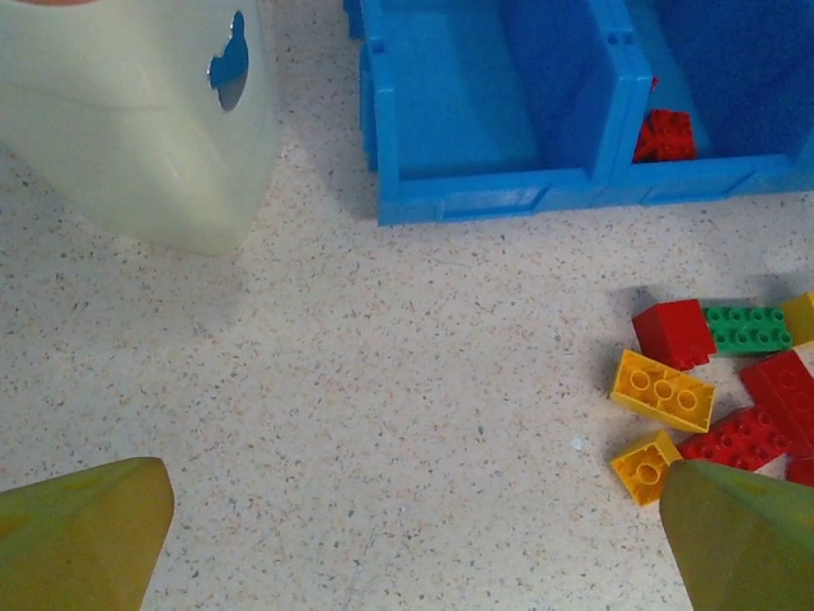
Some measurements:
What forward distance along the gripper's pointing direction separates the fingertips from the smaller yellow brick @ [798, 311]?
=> approx. 238 millimetres
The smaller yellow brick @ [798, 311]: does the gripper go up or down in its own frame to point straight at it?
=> down
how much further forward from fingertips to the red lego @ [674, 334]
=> approx. 211 millimetres
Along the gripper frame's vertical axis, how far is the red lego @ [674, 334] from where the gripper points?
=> down 89 millimetres
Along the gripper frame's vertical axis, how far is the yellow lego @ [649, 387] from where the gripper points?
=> down 120 millimetres
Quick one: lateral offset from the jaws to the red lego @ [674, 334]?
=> right 168 millimetres
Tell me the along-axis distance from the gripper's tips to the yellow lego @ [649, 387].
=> approx. 196 millimetres
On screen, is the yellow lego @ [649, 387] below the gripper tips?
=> no
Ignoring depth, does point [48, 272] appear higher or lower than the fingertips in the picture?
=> higher
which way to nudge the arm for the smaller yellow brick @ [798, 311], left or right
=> right
